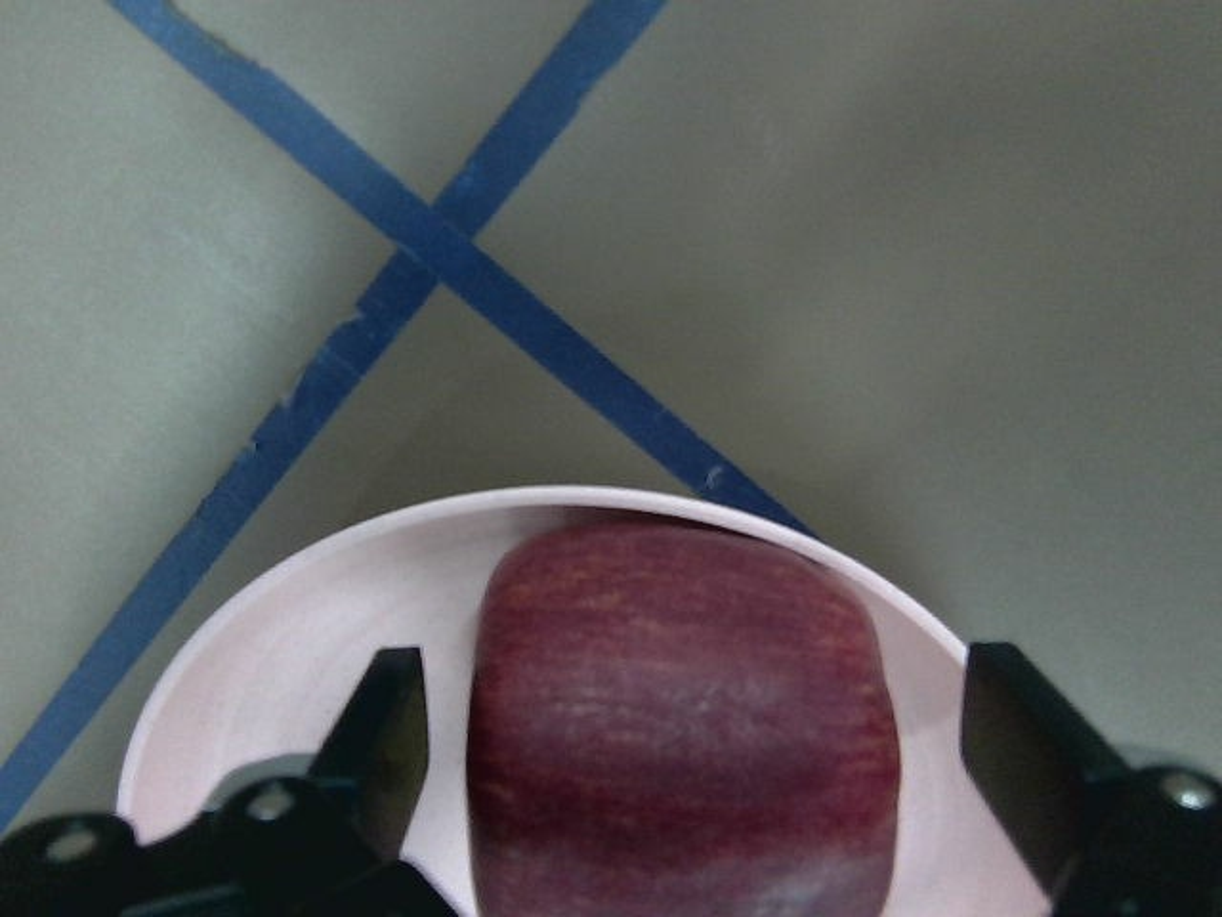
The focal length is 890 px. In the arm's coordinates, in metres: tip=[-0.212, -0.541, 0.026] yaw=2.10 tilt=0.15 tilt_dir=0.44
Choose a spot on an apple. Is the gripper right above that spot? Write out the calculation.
Apple: at (688, 725)
Going straight down, the gripper lands at: (690, 672)
Offset right in the image: about -0.001 m
Offset up in the image: about 0.016 m, after correcting for the viewing angle (in raw pixels, the point is below the landing spot)
Image right, in the arm's axes = (cos(yaw), sin(yaw)) = (cos(2.10), sin(2.10)) = (-0.505, 0.863)
Image up, in the arm's axes = (-sin(yaw), cos(yaw)) = (-0.863, -0.505)
Move = offset right * image right + offset up * image up = -0.001 * (-0.505, 0.863) + 0.016 * (-0.863, -0.505) = (-0.013, -0.009) m
Target = tip + move = (-0.212, -0.541) + (-0.013, -0.009) = (-0.225, -0.550) m
Distance to move = sqrt((-0.013)^2 + (-0.009)^2) = 0.016 m
Lined up (within 0.02 m)? 0.016 < 0.02, so yes
